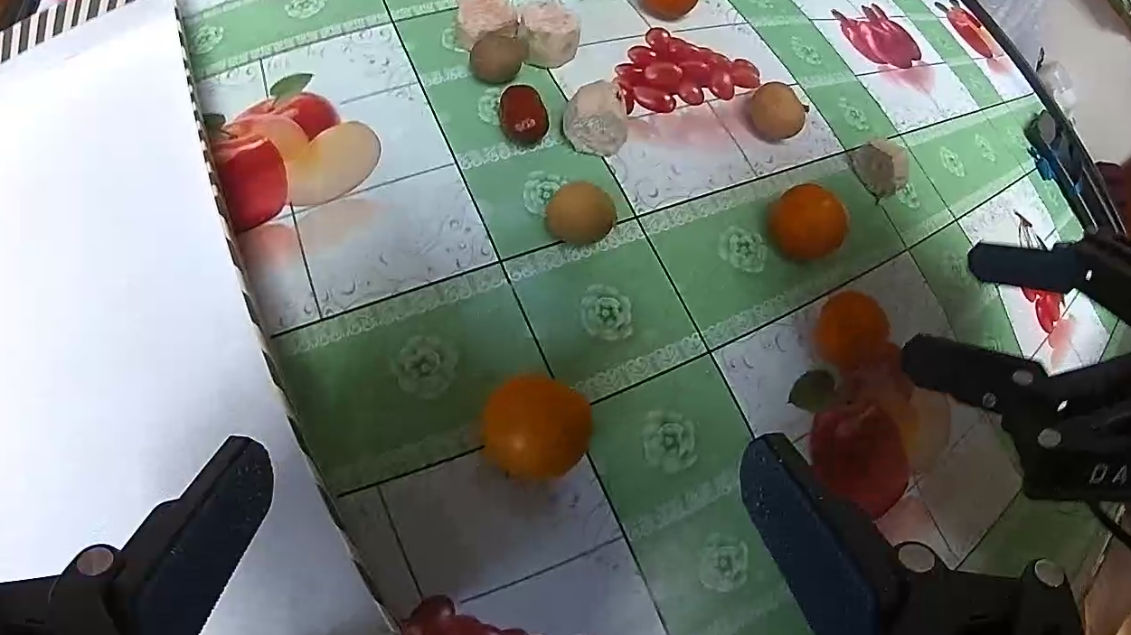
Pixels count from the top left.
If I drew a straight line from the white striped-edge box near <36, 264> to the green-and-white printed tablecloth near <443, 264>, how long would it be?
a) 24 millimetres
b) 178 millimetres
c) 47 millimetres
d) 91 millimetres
b) 178 millimetres
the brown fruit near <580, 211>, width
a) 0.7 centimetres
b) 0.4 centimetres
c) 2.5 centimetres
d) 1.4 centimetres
c) 2.5 centimetres
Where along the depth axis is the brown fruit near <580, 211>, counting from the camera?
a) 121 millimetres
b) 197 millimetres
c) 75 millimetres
b) 197 millimetres
